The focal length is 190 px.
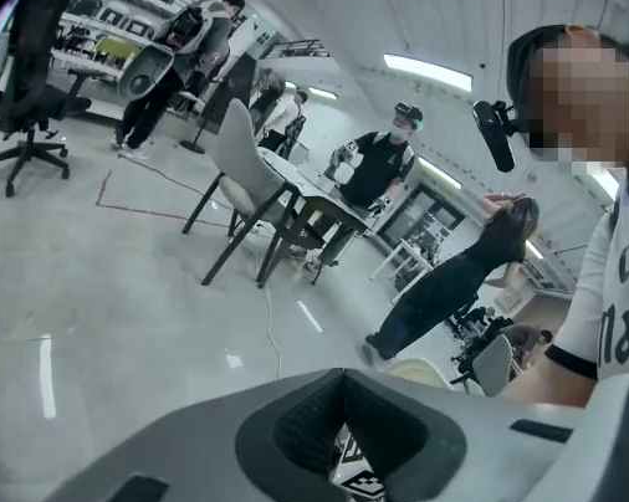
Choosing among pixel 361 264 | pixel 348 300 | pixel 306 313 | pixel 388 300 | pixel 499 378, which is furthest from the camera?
pixel 361 264

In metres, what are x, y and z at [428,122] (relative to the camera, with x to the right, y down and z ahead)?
(2.108, -2.628, 2.991)

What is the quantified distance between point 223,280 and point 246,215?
0.406 meters

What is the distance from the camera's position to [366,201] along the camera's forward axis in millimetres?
1481

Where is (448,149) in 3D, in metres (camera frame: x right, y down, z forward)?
(2.738, -2.282, 3.240)

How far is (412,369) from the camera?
278mm

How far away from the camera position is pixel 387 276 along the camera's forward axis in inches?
141.19

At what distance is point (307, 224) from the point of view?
155.0 centimetres

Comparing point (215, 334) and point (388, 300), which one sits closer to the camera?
point (215, 334)

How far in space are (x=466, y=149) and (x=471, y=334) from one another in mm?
4005

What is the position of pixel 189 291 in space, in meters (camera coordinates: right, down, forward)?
(-0.604, 0.176, 0.826)

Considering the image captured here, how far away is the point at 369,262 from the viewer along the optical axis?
11.641 ft

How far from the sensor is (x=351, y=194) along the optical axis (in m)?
1.519

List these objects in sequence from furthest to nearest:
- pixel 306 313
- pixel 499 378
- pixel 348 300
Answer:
1. pixel 348 300
2. pixel 306 313
3. pixel 499 378

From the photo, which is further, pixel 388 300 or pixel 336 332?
pixel 388 300

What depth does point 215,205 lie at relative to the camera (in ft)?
5.424

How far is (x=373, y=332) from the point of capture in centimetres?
152.3

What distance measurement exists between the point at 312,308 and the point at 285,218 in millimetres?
688

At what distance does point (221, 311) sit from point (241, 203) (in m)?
0.519

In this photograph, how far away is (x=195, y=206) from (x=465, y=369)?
3.604 m

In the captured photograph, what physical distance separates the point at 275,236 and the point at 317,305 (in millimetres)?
650

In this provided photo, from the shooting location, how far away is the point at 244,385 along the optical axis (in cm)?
61.4
